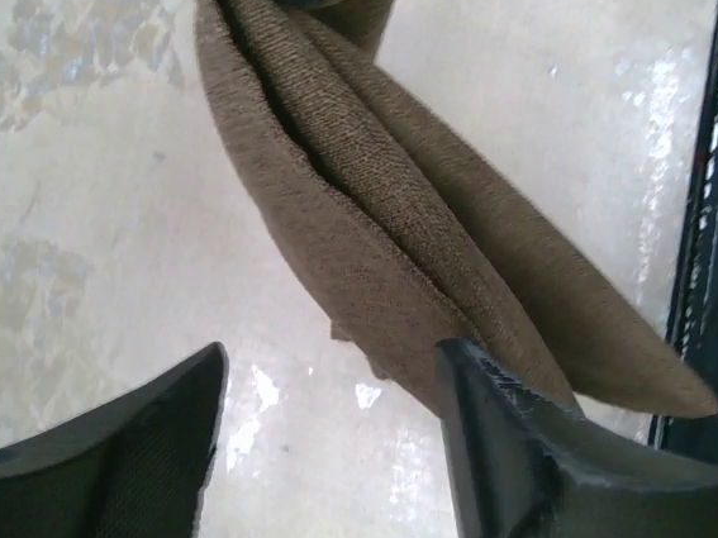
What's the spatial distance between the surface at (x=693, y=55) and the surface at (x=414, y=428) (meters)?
0.308
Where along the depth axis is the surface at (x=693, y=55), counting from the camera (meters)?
0.351
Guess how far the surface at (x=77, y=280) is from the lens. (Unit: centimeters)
41.1
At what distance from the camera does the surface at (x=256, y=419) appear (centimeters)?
37.9
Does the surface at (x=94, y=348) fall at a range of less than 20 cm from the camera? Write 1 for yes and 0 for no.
0
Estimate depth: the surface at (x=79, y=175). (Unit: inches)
16.5
